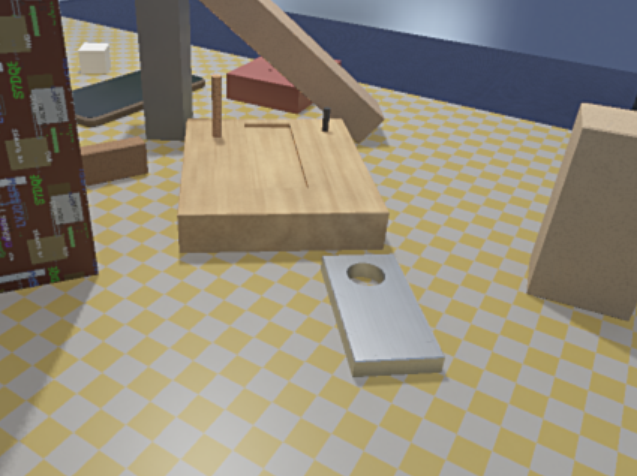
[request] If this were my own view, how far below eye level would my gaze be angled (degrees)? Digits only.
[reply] 33
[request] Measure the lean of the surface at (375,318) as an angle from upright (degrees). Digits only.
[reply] 90
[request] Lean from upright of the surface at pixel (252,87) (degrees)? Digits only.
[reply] 1
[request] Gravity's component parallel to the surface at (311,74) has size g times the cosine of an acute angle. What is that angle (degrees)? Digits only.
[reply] 0
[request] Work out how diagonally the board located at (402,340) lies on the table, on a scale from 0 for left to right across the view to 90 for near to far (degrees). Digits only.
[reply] 80
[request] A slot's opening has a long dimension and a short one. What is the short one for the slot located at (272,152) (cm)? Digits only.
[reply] 3.5
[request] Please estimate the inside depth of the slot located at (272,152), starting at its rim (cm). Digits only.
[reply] 0.3
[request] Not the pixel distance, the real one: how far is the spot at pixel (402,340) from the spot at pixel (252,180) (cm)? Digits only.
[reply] 14.7
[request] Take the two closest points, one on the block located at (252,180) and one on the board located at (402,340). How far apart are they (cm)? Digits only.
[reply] 1.8
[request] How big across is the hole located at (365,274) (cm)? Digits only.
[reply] 2.0
